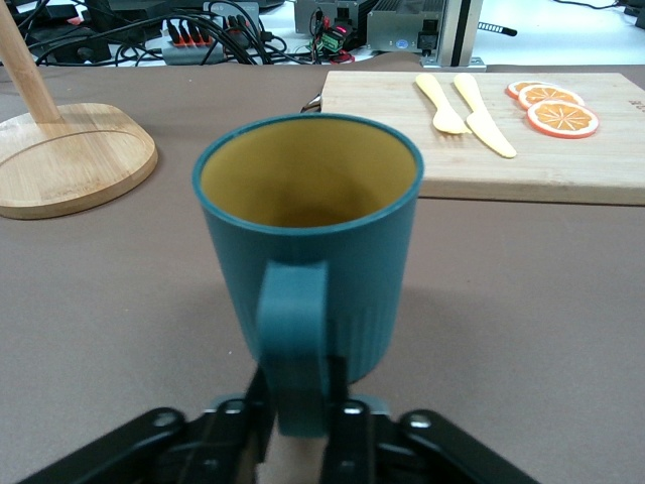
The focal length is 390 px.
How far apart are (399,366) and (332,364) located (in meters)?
0.05

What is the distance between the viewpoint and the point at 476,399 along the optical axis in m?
0.17

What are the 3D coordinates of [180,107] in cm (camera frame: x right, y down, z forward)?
(-16.5, -15.8, 44.2)

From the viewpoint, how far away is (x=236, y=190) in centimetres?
16.2

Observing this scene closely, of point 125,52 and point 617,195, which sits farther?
point 125,52

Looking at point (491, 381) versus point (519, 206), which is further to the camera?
point (519, 206)

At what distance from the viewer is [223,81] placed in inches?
19.83

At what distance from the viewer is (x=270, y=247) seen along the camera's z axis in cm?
11.5

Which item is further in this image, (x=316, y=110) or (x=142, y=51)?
(x=142, y=51)

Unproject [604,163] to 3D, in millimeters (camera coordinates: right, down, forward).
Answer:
(209, -62, 290)

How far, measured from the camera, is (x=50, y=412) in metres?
0.17

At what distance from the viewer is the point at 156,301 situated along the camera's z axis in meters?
0.22

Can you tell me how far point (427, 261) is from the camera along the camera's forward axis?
23.9 cm

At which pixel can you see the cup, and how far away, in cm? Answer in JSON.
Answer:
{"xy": [306, 232], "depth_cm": 11.1}

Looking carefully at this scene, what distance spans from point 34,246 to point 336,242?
0.811ft

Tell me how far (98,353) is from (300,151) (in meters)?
0.14

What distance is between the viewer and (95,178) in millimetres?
305

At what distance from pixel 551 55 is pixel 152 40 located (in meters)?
0.62
